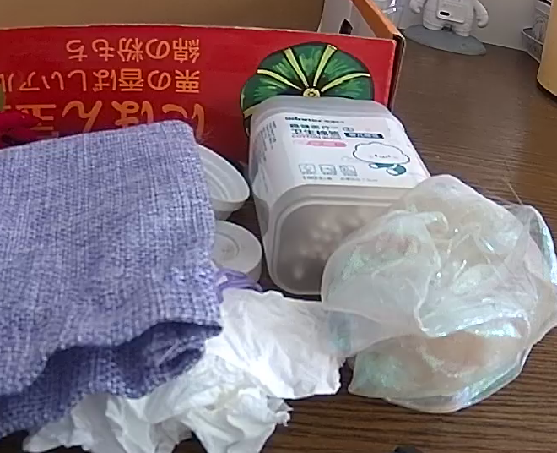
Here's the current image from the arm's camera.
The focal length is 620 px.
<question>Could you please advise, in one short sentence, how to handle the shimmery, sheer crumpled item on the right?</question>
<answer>Please pinch a fold of it gently, as it looks thin and delicate.</answer>
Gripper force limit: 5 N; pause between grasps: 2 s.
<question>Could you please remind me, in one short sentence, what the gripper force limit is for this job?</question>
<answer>The gripper force limit is 5 N.</answer>
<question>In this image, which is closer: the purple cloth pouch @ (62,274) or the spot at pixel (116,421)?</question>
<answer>the spot at pixel (116,421)</answer>
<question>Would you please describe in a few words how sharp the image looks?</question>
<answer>Slightly soft and grainy.</answer>
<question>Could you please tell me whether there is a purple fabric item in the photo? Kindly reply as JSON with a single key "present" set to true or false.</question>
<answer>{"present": true}</answer>
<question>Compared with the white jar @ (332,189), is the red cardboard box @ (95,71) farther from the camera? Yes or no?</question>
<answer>yes</answer>
